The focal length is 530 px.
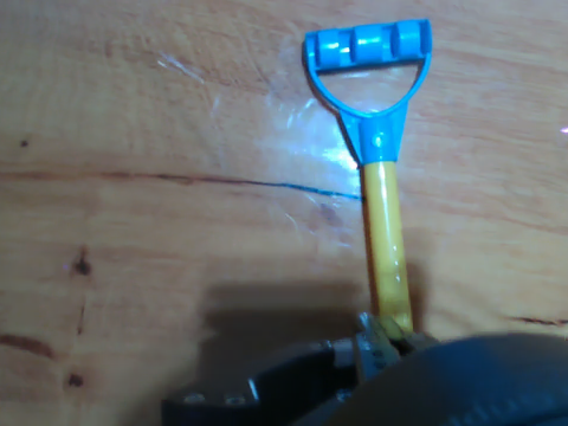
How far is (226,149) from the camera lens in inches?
13.67

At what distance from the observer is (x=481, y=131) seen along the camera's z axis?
13.52 inches

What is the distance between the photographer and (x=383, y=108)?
0.345 meters

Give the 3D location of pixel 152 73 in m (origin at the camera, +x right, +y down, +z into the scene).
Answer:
(-0.085, -0.090, 0.349)

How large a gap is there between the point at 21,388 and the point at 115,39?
233 millimetres

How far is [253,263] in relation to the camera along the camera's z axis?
0.346 m

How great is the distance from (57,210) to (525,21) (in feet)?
1.066

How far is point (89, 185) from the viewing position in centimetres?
34.9

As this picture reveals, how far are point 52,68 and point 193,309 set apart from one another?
181 millimetres

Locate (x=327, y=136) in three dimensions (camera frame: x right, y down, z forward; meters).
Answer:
(0.028, -0.049, 0.346)

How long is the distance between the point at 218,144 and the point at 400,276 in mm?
142

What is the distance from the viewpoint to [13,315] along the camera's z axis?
1.144ft

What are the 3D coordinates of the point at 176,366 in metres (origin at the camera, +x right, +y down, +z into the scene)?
(-0.069, 0.099, 0.346)

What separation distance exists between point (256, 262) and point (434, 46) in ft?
0.591

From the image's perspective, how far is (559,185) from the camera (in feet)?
1.122

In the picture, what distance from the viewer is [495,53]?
34.4cm

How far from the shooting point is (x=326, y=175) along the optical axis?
346mm

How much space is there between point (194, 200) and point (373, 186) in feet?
0.377
